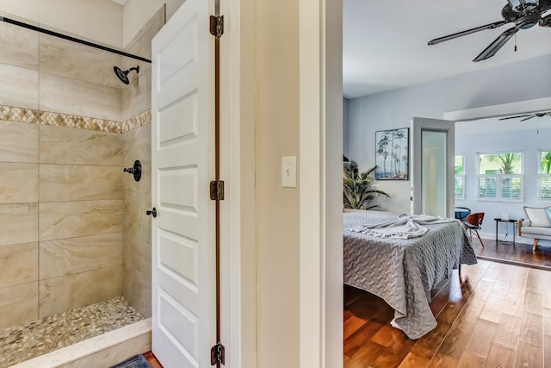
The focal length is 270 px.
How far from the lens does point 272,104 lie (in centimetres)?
108

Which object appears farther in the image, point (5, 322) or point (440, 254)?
point (440, 254)

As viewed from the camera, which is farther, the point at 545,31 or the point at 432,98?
the point at 432,98

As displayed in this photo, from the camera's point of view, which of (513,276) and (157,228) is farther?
(513,276)

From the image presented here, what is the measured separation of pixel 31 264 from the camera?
2016 millimetres

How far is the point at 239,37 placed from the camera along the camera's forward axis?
3.59 feet

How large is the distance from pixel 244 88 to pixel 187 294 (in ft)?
3.32

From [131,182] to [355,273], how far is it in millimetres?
2106

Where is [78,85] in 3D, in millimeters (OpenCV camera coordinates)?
(-1649, -823, 2225)

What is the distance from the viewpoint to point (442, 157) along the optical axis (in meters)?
4.03

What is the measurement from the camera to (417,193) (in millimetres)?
3787

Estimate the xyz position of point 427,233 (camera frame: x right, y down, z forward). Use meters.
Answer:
(1.38, 0.45, 2.41)

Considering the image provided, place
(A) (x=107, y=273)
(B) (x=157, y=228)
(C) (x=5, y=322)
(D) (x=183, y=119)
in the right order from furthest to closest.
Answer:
1. (A) (x=107, y=273)
2. (C) (x=5, y=322)
3. (B) (x=157, y=228)
4. (D) (x=183, y=119)

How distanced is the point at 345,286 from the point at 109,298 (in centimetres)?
227

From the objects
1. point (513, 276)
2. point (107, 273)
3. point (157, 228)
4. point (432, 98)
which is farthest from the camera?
point (432, 98)

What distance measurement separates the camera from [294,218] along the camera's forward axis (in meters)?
0.98

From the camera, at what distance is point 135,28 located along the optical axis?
7.26 feet

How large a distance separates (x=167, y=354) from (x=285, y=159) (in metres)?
1.34

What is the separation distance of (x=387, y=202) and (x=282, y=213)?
430cm

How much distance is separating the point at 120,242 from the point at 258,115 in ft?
6.69

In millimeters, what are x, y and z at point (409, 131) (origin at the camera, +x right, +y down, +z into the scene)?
(2294, -900, 4547)

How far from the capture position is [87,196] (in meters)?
2.27

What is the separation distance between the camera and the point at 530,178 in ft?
19.7
